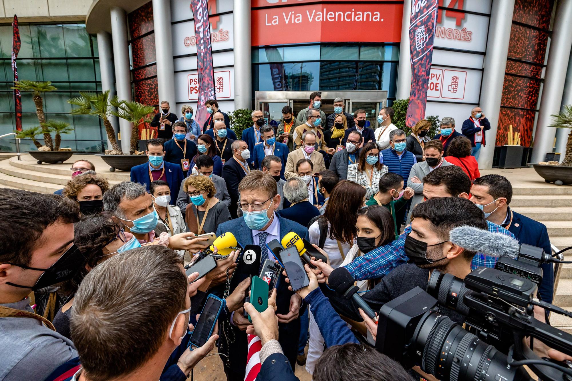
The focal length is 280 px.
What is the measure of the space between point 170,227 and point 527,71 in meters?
13.8

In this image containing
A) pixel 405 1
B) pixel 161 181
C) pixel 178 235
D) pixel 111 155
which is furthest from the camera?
pixel 405 1

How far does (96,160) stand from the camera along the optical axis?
12.6 meters

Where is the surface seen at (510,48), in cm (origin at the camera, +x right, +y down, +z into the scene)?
(817, -518, 1023)

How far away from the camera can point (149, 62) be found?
1296 centimetres

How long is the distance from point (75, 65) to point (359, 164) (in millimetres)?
18234

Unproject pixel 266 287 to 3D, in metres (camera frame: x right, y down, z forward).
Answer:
(-0.10, 0.51, 1.48)

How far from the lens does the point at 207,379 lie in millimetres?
2578

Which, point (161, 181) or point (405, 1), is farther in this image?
point (405, 1)

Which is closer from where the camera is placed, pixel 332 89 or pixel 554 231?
pixel 554 231

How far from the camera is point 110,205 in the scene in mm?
2379

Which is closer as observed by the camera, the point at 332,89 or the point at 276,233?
the point at 276,233

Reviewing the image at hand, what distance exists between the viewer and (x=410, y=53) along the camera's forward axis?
28.0 ft

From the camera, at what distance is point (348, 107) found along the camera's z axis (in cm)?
998

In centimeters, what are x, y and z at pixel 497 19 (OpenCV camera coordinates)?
(692, -560, 921)

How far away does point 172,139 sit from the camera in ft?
18.0

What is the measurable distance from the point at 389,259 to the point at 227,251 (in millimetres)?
1092

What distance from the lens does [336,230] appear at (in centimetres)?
240

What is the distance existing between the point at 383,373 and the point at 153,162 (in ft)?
14.3

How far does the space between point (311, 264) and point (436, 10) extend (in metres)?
9.03

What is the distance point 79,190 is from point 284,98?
8.44 m

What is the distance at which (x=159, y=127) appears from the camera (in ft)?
24.2

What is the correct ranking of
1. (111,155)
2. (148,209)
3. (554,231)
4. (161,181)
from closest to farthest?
(148,209) < (161,181) < (554,231) < (111,155)
